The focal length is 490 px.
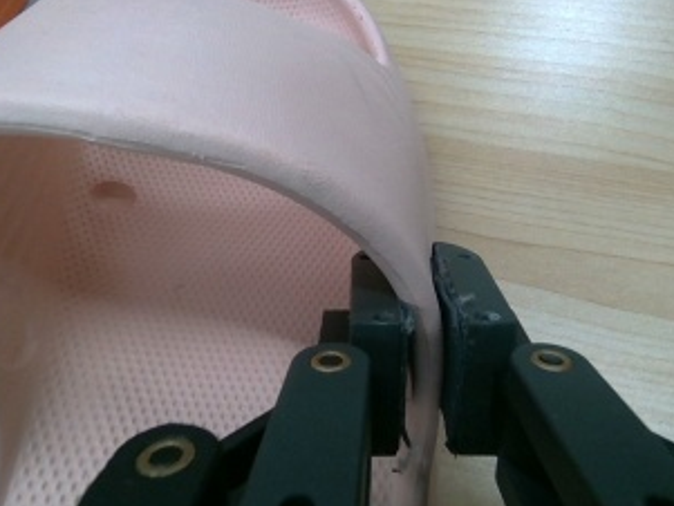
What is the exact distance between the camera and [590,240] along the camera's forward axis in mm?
139

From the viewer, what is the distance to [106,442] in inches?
4.82

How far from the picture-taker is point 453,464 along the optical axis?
0.373ft

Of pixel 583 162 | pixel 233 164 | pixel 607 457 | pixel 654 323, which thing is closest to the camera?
pixel 607 457

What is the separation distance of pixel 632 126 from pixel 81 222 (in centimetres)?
18.0

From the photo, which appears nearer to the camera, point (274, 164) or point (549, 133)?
point (274, 164)

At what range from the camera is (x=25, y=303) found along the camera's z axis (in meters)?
0.131

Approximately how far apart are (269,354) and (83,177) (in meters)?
0.083

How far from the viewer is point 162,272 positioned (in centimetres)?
16.2

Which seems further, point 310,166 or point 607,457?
point 310,166

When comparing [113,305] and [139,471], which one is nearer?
[139,471]

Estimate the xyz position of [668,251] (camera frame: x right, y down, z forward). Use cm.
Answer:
(9.6, 0.0, 13.4)

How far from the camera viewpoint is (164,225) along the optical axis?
0.167 meters

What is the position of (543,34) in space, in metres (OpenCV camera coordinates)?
(0.076, -0.081, 0.175)

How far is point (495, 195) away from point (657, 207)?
48 mm

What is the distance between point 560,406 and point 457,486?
68 millimetres

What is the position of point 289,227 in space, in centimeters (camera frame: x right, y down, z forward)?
(-1.5, -0.9, 16.5)

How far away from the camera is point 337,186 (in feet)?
0.247

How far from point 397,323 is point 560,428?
2.8cm

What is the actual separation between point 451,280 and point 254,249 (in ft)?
0.296

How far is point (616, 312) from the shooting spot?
13.0cm

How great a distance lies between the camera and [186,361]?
0.143m

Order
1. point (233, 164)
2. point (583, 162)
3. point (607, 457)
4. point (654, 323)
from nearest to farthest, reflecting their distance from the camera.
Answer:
1. point (607, 457)
2. point (233, 164)
3. point (654, 323)
4. point (583, 162)
